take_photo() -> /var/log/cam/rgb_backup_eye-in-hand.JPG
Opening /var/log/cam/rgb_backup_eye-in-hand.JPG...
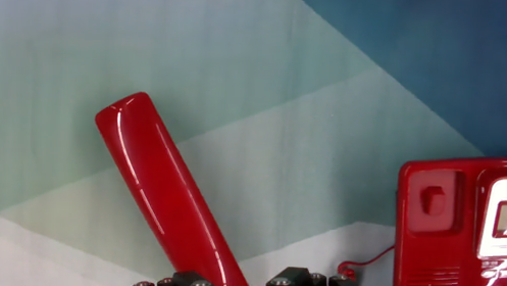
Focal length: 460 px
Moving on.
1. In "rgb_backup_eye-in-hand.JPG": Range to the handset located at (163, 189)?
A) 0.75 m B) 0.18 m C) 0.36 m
C
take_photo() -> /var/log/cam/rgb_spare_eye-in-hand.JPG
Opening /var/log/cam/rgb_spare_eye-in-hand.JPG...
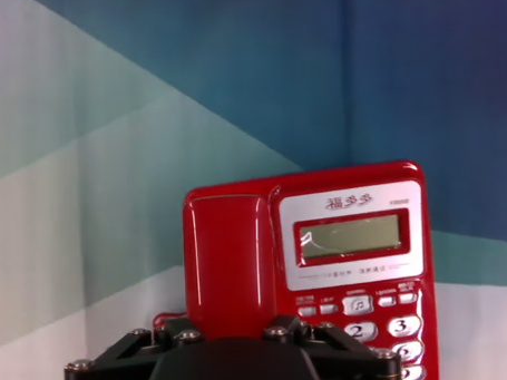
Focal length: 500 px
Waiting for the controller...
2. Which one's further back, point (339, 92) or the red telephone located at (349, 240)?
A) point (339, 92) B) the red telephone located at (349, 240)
A
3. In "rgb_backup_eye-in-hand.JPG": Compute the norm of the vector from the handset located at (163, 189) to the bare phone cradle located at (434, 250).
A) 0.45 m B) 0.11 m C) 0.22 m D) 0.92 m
C
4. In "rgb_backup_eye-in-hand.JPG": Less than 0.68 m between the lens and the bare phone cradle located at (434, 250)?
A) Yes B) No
A
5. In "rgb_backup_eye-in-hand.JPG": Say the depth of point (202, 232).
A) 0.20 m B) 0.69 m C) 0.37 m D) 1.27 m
C
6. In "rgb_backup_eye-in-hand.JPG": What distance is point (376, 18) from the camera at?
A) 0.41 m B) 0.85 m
A
